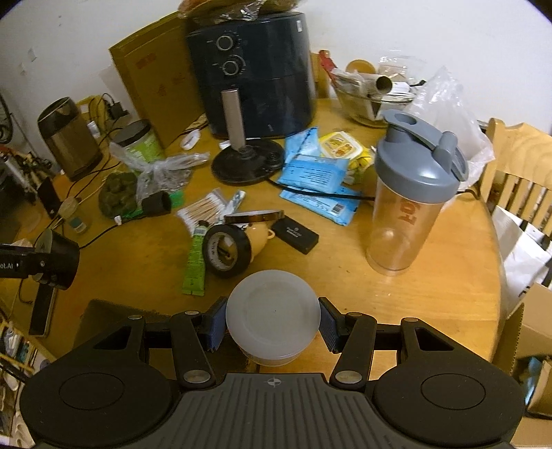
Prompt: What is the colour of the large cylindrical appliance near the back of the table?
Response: Black or very dark

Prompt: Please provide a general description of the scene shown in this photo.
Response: The photo shows a cluttered table viewed from above, holding a large appliance, a shaker bottle, a bowl, packets and various small items. A round object is positioned at the gripper in the foreground. A chair and an open box are visible to the right, and a plain wall forms the background.

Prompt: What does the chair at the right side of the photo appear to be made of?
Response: The chair appears to be made of wood.

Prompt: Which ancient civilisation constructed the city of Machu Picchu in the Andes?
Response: Machu Picchu was constructed by the Inca civilisation.

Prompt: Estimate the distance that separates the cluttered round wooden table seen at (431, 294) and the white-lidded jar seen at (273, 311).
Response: 0.294 m

